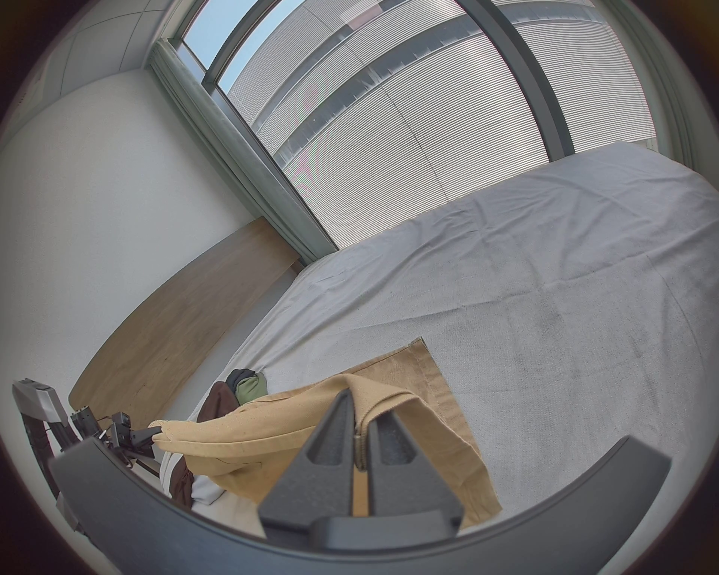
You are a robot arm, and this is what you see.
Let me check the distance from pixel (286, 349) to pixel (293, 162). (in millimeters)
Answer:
1069
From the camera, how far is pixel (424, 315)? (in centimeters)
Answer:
34.8
